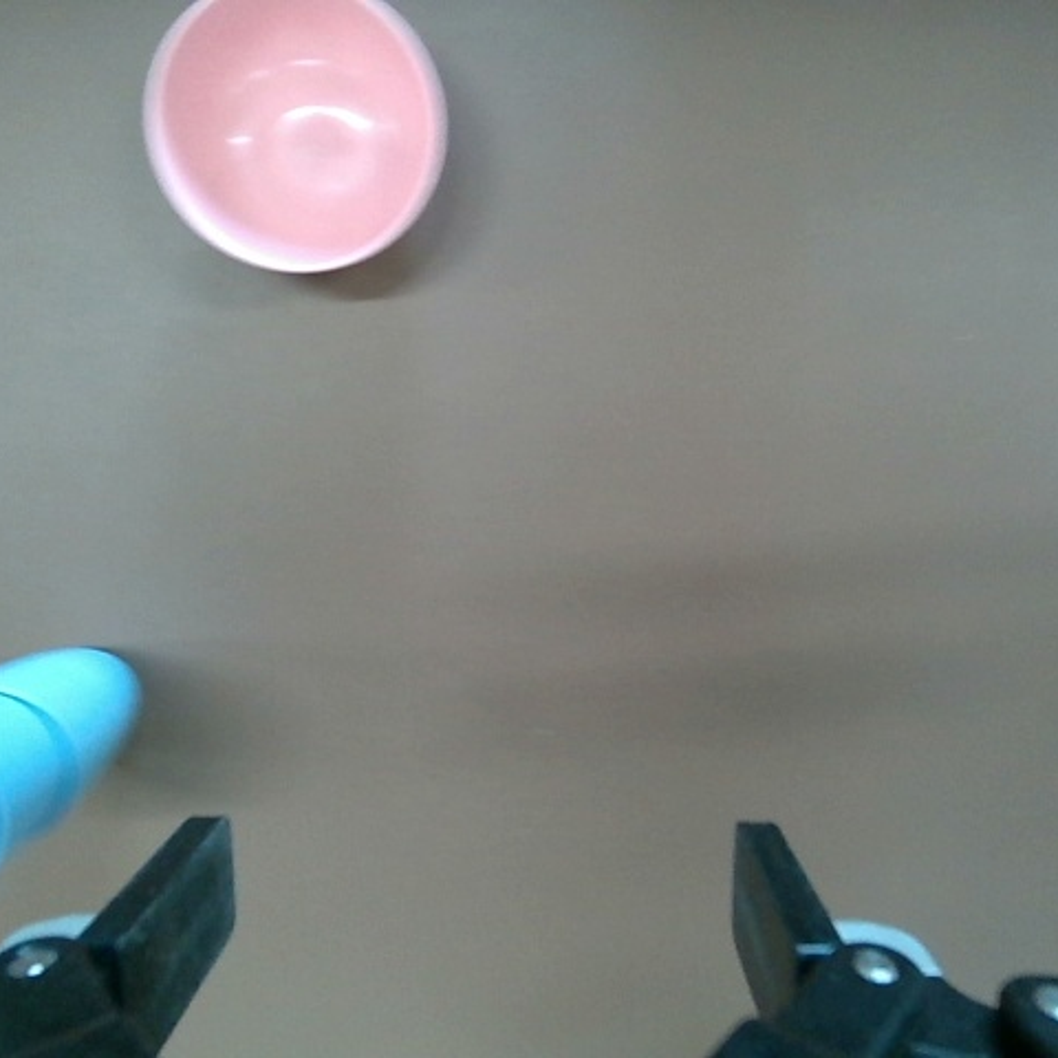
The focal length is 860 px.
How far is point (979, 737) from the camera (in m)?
0.521
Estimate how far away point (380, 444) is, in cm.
47.6
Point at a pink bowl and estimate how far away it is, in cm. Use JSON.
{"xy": [294, 111], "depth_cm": 43.9}
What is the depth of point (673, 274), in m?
0.474
